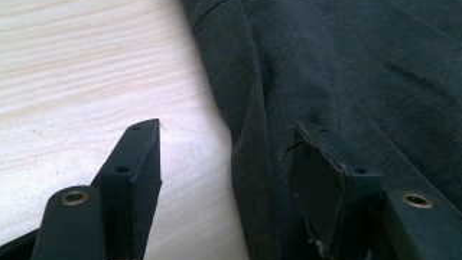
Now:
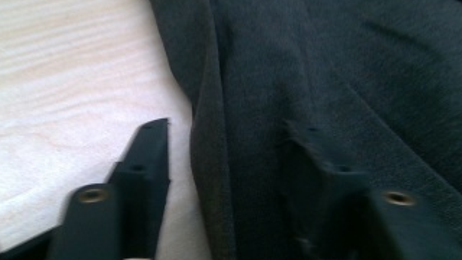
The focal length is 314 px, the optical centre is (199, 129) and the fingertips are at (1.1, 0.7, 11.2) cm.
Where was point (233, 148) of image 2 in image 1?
[274, 169]
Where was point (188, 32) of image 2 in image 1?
[233, 67]
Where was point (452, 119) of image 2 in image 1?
out of view
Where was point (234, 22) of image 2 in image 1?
[275, 61]
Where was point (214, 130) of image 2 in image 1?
[260, 154]
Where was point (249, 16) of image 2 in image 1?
[287, 56]
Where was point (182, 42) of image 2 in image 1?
[227, 75]
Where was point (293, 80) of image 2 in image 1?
[325, 112]
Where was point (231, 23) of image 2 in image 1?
[272, 63]
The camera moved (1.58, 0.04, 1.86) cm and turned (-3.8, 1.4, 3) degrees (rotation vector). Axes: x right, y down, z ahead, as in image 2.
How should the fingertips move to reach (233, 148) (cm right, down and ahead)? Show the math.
In image 1: (274, 169)
Lens distortion: small
With the camera's turn undone = (274, 169) rotated by (3.8, -1.4, -3) degrees = (267, 144)
Shift in x = 267 - 233 = 34 px
Pixels from centre = 267 - 199 = 68 px
Depth = (focal length * move right - pixels from centre * move ahead) / shift = (314 * 1.58 - 68 * 1.86) / 34 = (496.12 - 126.48) / 34 = 369.64 / 34 = 10.9 cm
Right of the camera = (x - centre x) * depth / focal length = (233 - 199) * 10.9 / 314 = 1.2 cm
Down from the camera = (y - centre y) * depth / focal length = (148 - 129) * 10.9 / 314 = 0.7 cm
From the fingertips = (right, down, depth) - fingertips = (1.2, 0.7, 10.9) - (1.1, 0.7, 11.2) = (0.1, 0.0, -0.3) cm
Between the fingers? yes
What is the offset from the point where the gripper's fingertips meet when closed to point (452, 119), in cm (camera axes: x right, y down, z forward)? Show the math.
In image 1: out of view, so can't triangulate
Estimated depth: about 14.3 cm
Right of the camera: about 11.7 cm
Down from the camera: about -0.5 cm
From the fingertips = (right, down, depth) - fingertips = (11.7, -0.5, 14.3) - (1.1, 0.7, 11.2) = (10.6, -1.2, 3.1) cm
Between the fingers? no
